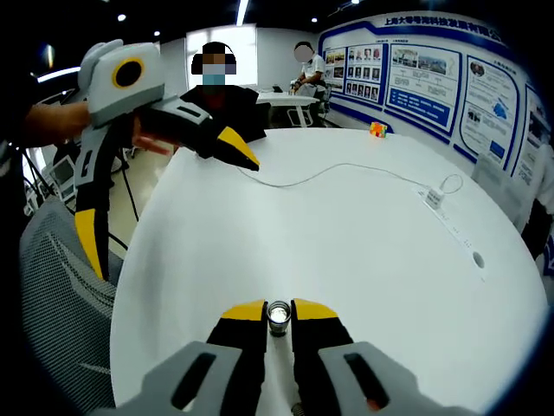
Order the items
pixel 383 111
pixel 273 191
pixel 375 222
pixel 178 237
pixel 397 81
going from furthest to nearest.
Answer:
pixel 383 111 → pixel 397 81 → pixel 273 191 → pixel 375 222 → pixel 178 237

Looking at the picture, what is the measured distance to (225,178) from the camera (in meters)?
0.36

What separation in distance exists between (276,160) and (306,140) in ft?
0.60

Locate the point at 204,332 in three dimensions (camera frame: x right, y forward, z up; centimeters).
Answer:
(-7.4, 14.2, -11.6)

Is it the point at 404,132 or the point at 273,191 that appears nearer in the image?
the point at 273,191

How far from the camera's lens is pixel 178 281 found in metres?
0.18

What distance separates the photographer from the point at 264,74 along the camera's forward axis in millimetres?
3376

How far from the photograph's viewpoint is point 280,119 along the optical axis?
223.1cm

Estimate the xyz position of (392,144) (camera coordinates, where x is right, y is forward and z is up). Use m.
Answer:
(0.456, 0.600, 0.285)

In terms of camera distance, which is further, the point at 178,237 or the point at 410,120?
the point at 410,120

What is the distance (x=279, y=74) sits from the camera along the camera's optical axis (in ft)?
11.20

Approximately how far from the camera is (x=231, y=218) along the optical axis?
10.52 inches

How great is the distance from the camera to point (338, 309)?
16.4 cm

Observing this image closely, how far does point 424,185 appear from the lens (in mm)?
362

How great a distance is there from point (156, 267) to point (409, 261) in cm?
34.5

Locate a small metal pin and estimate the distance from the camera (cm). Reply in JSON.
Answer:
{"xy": [279, 318], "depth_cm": 10.9}

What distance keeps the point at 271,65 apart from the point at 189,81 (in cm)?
197.1

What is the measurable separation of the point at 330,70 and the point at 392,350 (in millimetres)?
4511
